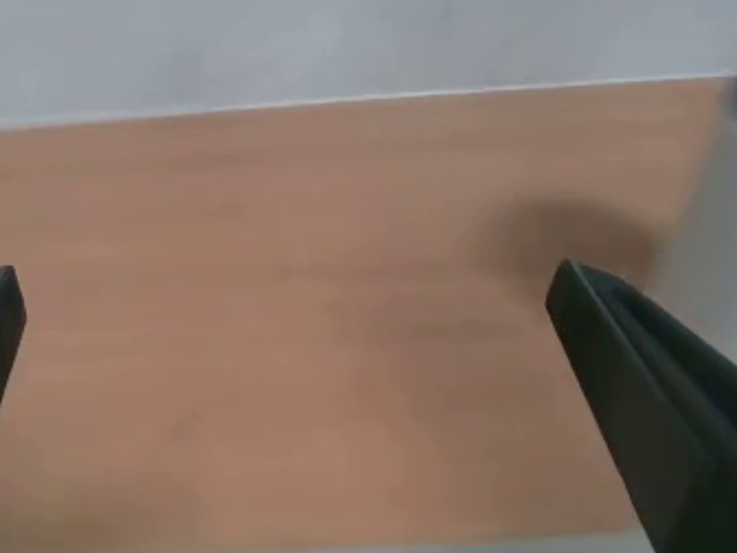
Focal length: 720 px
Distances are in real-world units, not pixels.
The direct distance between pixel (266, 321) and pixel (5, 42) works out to 19.8 in.
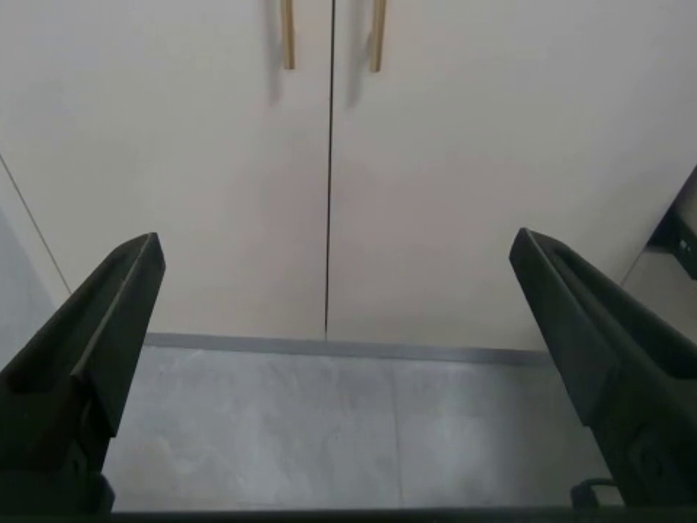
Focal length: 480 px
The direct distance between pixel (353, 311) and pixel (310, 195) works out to 9.2 in.
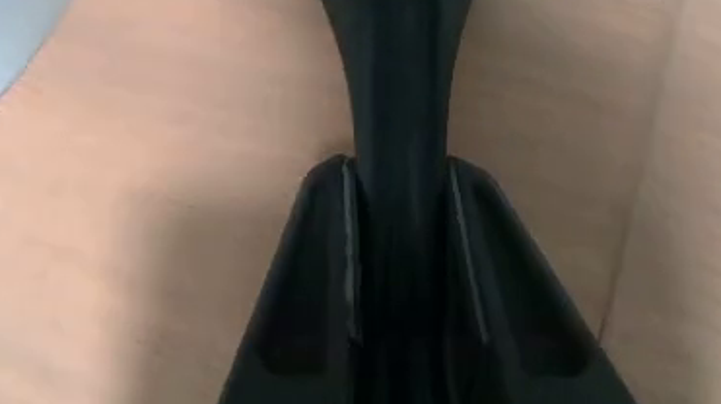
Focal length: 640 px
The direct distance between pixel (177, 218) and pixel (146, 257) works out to 0.5 in.
